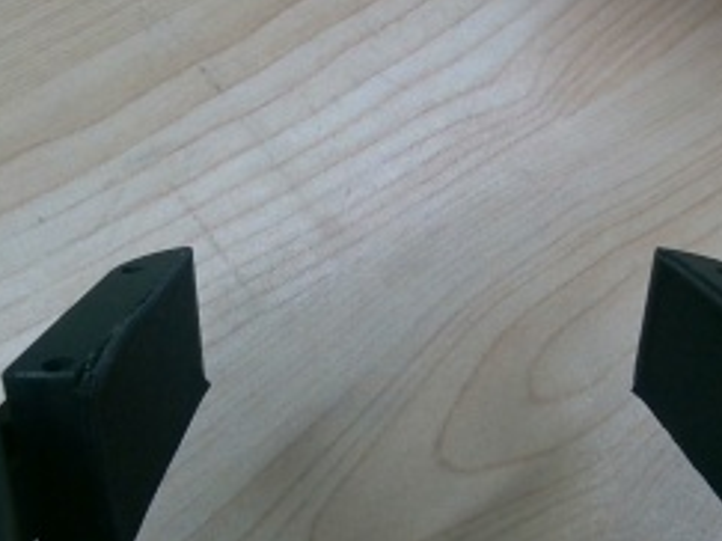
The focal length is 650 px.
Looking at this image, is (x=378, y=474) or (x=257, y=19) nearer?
(x=378, y=474)

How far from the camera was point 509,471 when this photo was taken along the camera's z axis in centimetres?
11.8

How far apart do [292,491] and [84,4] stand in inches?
5.45

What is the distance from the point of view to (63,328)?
0.257ft

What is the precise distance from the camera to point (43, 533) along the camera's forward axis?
7.3cm

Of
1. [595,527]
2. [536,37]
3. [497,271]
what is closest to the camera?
[595,527]

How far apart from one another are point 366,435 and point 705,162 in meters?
0.10

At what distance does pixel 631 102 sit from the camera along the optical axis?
0.15 metres

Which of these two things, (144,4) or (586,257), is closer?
(586,257)

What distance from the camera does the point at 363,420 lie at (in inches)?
4.86

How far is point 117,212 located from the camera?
0.477 ft

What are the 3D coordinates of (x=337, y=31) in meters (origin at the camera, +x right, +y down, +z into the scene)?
(-0.006, -0.061, 0.165)

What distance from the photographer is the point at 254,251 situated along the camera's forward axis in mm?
140

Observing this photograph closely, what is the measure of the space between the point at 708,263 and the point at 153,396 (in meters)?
0.08

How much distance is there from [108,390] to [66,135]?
0.10 meters

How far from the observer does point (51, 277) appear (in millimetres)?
139

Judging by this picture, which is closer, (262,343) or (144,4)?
(262,343)

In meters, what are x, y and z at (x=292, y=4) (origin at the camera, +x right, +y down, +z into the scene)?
(-0.018, -0.069, 0.169)

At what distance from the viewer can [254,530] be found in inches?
4.58

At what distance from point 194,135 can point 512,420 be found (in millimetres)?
96

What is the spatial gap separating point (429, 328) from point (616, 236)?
45 mm

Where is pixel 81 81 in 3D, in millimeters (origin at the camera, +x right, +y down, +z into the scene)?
(-69, -47, 162)

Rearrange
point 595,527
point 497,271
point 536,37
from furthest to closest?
point 536,37 → point 497,271 → point 595,527
